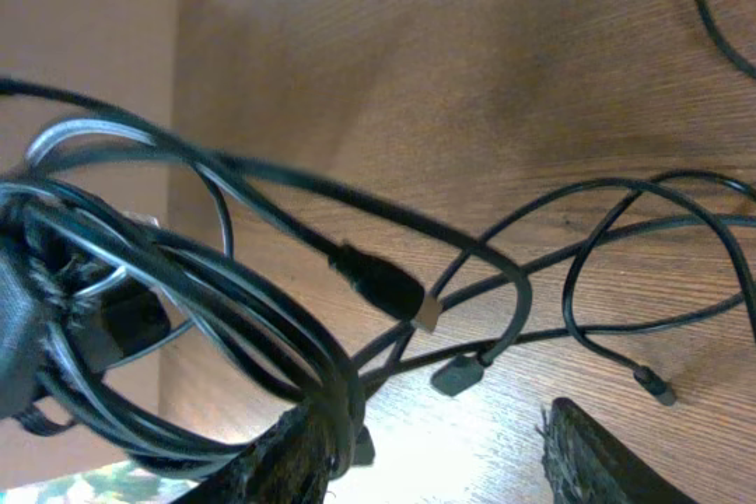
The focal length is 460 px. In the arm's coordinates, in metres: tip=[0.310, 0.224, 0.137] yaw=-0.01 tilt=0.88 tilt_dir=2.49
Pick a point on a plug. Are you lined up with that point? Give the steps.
Plug: at (648, 378)
Going straight down, the gripper lands at: (678, 344)
Error right in the image: about -0.012 m
Error up in the image: about -0.016 m
Image right, in the arm's axes = (cos(yaw), sin(yaw)) = (cos(-0.01), sin(-0.01)) = (1.000, -0.010)
Image up, in the arm's axes = (-sin(yaw), cos(yaw)) = (0.010, 1.000)
Move = error right * image right + error up * image up = -0.012 * (1.000, -0.010) + (-0.016) * (0.010, 1.000) = (-0.012, -0.016) m
Target = tip + move = (0.310, 0.224) + (-0.012, -0.016) = (0.298, 0.208) m
Distance to move = sqrt((-0.012)^2 + (-0.016)^2) = 0.02000 m
Lined up (within 0.02 m)? 0.02000 >= 0.02, so no
